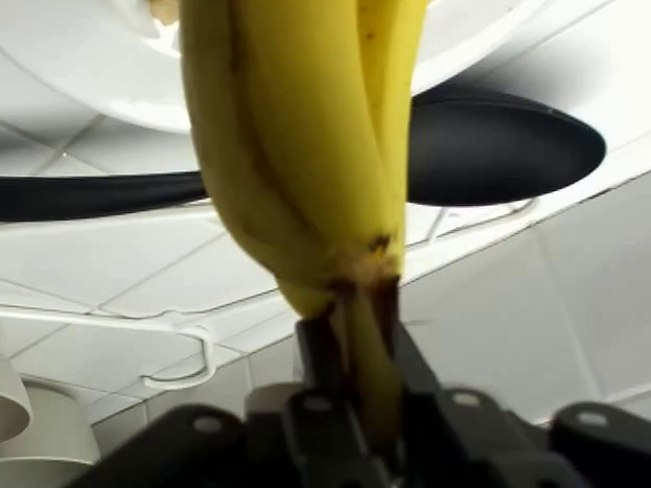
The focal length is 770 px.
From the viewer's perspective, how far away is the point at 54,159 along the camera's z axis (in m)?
0.33

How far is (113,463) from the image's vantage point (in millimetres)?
106

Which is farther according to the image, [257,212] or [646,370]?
[646,370]

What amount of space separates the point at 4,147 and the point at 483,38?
20.0 centimetres

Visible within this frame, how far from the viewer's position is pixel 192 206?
39.3 cm

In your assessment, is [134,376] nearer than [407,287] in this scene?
No

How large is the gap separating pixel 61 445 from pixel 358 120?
0.47 meters

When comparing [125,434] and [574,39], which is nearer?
[574,39]

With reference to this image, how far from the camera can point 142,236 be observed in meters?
0.41

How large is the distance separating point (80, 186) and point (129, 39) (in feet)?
0.24

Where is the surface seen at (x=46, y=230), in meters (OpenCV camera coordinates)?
(-0.143, -0.007, 0.377)

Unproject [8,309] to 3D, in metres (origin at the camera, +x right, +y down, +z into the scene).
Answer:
(-0.191, 0.040, 0.440)

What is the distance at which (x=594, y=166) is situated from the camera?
36.8 centimetres

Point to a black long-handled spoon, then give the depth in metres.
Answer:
(507, 149), 0.362 metres

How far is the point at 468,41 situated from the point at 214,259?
206mm

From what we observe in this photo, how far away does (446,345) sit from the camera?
0.50 m

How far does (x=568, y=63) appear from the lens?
1.158 ft

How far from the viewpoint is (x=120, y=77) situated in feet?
0.89
